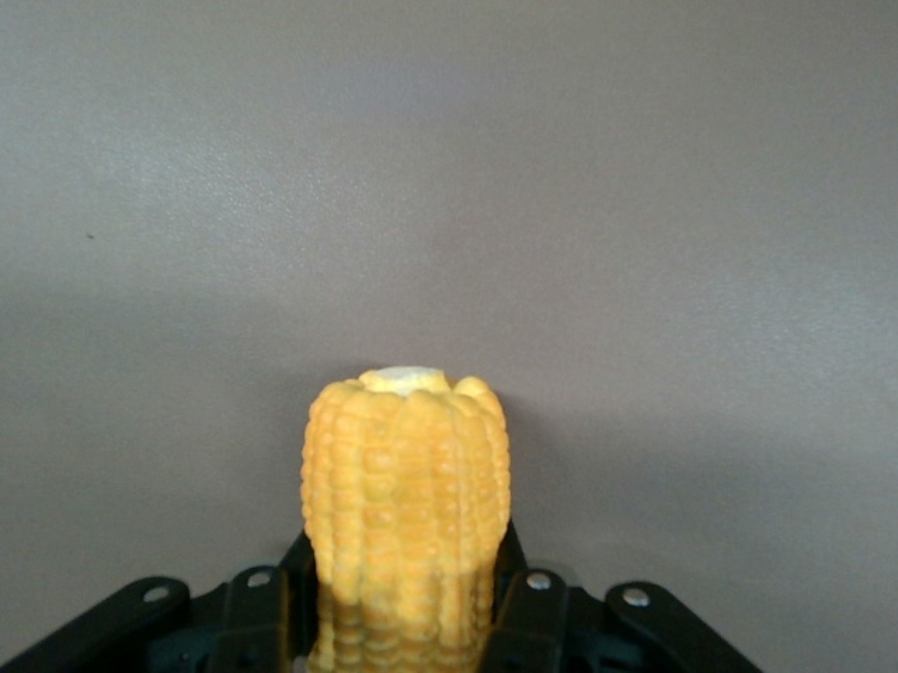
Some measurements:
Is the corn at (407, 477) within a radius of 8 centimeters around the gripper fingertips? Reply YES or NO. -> YES.
